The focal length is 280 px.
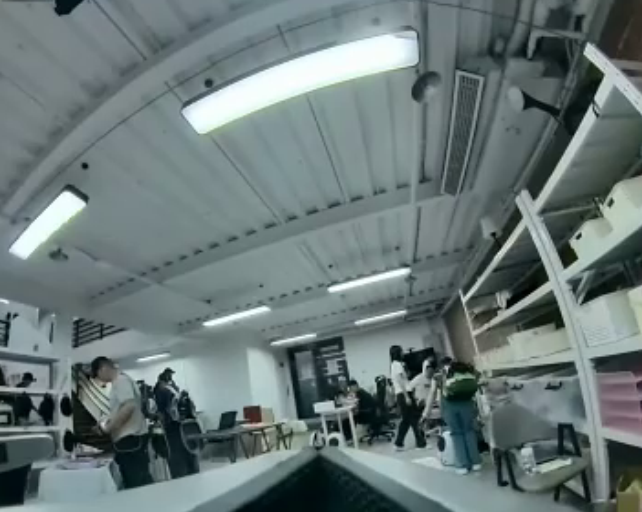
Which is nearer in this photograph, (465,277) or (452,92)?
(452,92)

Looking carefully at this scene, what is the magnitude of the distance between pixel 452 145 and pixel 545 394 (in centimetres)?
192.9

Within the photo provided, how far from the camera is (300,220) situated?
3051 millimetres

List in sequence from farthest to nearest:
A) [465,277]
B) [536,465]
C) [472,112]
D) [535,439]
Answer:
[465,277] → [472,112] → [535,439] → [536,465]

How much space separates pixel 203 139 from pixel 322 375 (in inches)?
171.54

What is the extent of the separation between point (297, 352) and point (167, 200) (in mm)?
3768

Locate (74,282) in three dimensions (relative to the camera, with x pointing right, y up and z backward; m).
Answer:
(-3.488, -0.215, -3.154)

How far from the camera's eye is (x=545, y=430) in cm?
122.3

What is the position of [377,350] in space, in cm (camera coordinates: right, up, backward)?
(109.2, -176.7, -496.8)

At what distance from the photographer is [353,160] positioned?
2481 mm

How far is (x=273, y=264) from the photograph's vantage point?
12.804 feet

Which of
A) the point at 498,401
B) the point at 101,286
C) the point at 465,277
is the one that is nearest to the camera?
the point at 498,401

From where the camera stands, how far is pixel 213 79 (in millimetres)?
1597

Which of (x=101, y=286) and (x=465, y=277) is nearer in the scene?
(x=101, y=286)

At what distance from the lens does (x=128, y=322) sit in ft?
13.35

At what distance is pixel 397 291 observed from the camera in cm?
483.0

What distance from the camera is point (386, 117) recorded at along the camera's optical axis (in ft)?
6.92

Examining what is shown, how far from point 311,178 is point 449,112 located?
1.30m

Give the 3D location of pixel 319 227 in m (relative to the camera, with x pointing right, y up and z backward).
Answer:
(-0.019, 0.302, -2.959)

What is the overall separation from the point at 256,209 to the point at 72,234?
79.95 inches

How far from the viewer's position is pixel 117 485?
1656 millimetres

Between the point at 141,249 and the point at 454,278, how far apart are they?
4980mm

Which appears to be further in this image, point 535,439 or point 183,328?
point 183,328
